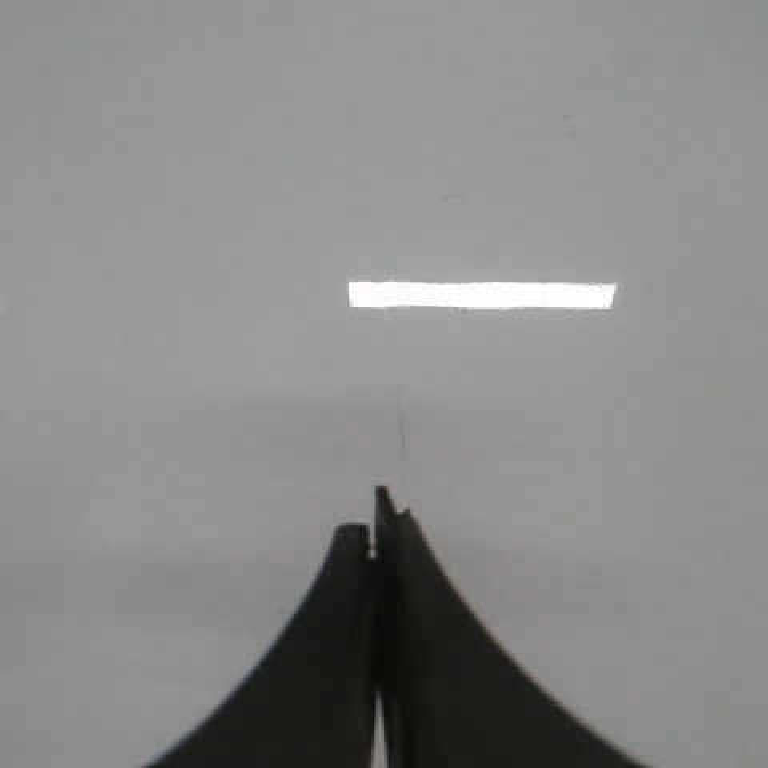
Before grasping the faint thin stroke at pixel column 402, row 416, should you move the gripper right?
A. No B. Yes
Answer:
B
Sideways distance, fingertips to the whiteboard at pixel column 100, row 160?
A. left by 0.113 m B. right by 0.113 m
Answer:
A
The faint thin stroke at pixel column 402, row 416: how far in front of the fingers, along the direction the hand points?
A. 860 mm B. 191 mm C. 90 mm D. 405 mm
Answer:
B
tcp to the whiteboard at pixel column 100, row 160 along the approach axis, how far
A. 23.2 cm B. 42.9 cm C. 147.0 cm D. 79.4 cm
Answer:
A
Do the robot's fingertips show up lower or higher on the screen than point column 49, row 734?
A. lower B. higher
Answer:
B
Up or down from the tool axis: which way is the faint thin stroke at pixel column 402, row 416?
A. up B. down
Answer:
B
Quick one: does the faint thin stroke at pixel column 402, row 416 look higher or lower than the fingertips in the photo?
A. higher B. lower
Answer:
A
